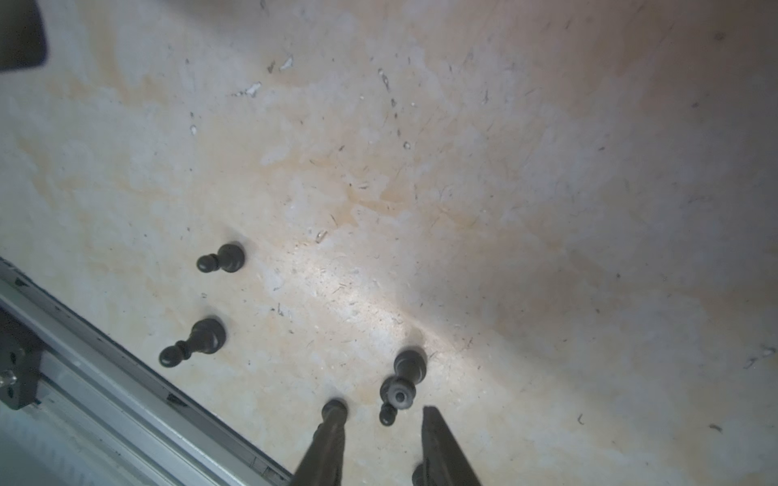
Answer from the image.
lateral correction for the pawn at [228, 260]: Left.
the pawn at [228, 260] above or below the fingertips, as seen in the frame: Above.
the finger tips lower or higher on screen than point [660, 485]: Higher.
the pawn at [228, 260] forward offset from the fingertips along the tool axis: 7.1 cm.
